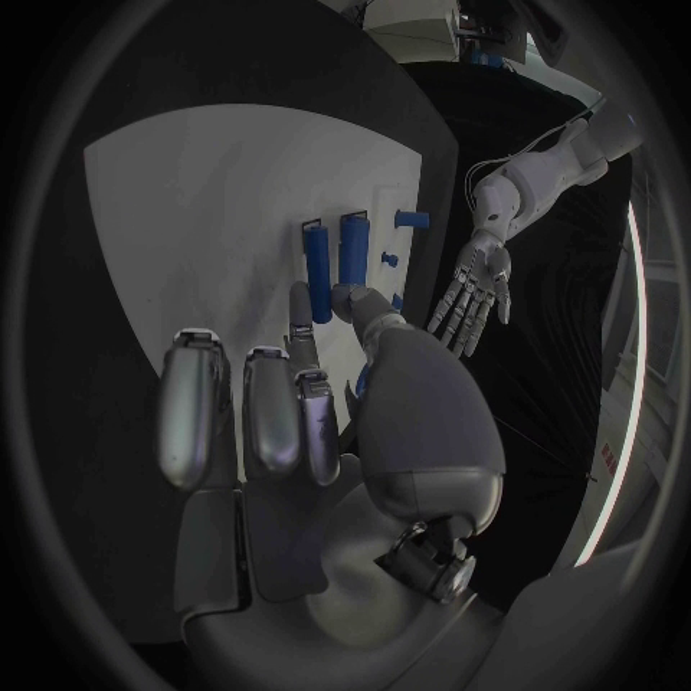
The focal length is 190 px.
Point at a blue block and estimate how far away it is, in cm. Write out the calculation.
Pixel: (356, 245)
Opposite edges: (338, 248), (367, 249)
Size in the image = sqrt((367 - 338)^2 + (249 - 248)^2) = 29 px
Real size: about 2.5 cm
Depth = focal length * real size / size in the image = 190 * 2.5 / 29 = 16.4 cm
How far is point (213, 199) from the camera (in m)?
0.08
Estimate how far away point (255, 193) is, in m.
0.10
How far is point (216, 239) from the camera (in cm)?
9.0
